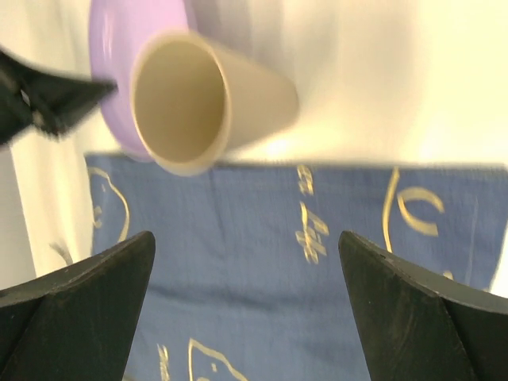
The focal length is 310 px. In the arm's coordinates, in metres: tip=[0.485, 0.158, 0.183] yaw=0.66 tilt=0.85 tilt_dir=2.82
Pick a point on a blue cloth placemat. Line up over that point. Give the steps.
Blue cloth placemat: pixel (248, 303)
Where the gripper would land: (340, 187)
Gap right in the picture ≈ -0.104 m
Gap up in the picture ≈ -0.151 m
Picture right, in the arm's axes = (cos(yaw), sin(yaw)) = (cos(0.66), sin(0.66)) = (0.790, 0.613)
Picture up, in the arm's axes = (-sin(yaw), cos(yaw)) = (-0.613, 0.790)
Move = gap right × picture right + gap up × picture up = -0.104 × (0.790, 0.613) + (-0.151) × (-0.613, 0.790) = (0.010, -0.183) m
Goal = tip + move = (0.485, 0.158) + (0.010, -0.183) = (0.495, -0.025) m
Length of the move = √(0.010² + (-0.183)²) = 0.183 m
Lined up already (within 0.02 m)? 0.183 ≥ 0.02, so no
